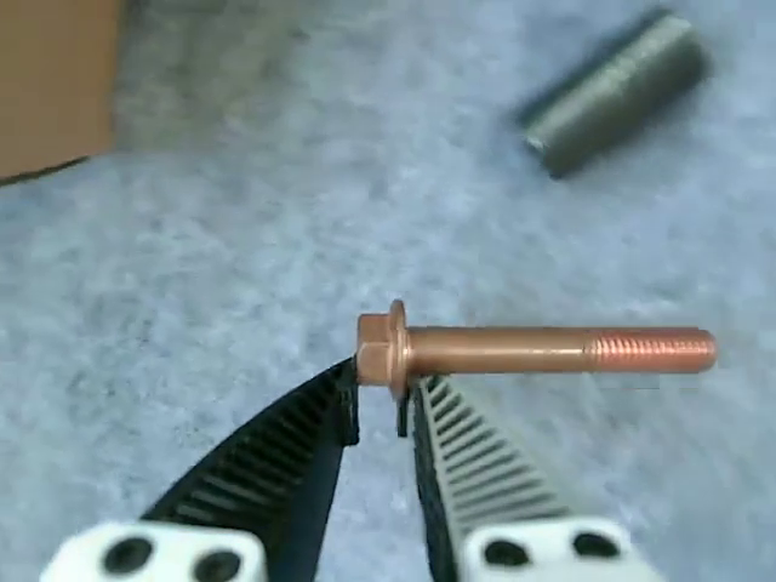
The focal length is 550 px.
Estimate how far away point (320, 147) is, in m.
0.122
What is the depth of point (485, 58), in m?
0.111
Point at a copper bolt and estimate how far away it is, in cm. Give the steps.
Location: (534, 352)
Opposite edges: (358, 349), (715, 349)
Apparent size = 715 - 358 = 357 px
Physical size ~ 7.2 cm
Depth = focal length * physical size / apparent size = 550 * 7.2 / 357 = 11.1 cm
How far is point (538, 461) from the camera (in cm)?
9.1
